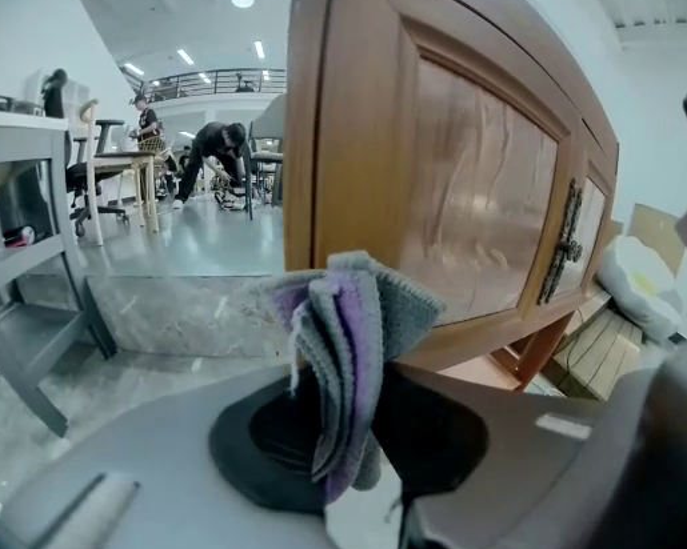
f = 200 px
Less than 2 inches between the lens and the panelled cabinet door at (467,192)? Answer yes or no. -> No.
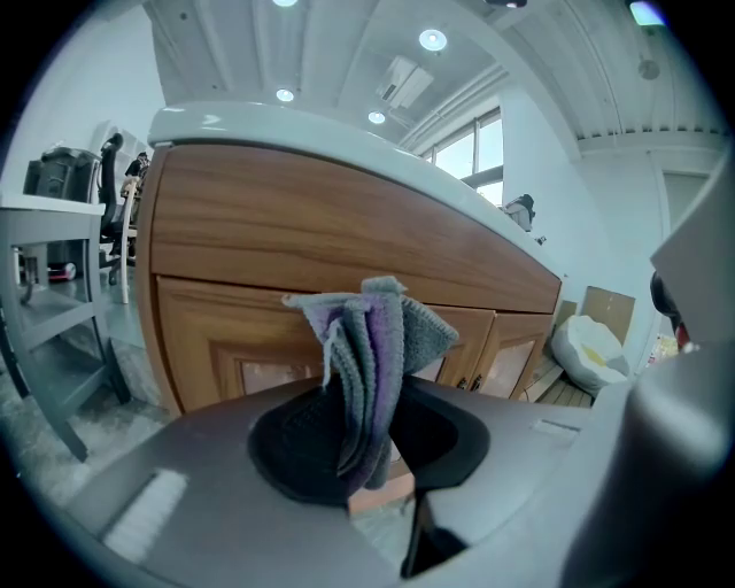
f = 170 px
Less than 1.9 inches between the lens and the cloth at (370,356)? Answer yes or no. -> No.
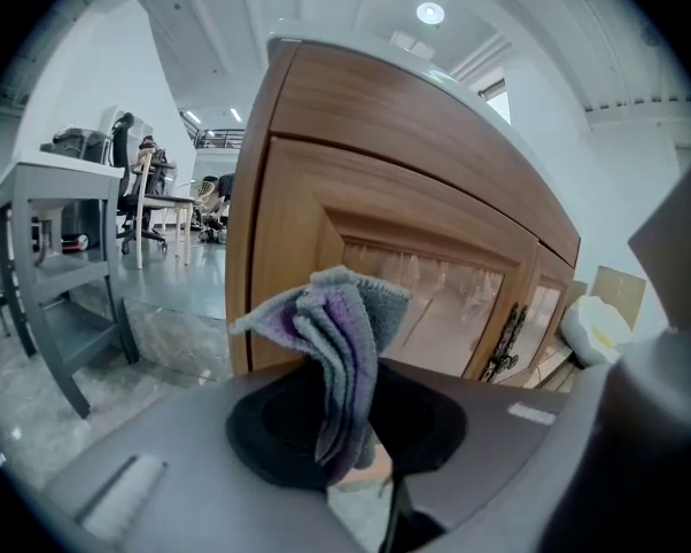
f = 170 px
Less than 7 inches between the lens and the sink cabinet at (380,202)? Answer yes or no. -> Yes.
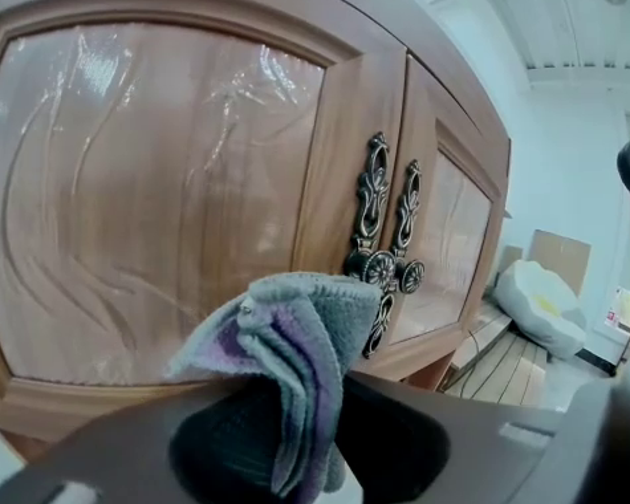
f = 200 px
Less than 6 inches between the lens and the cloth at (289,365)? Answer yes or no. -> Yes.
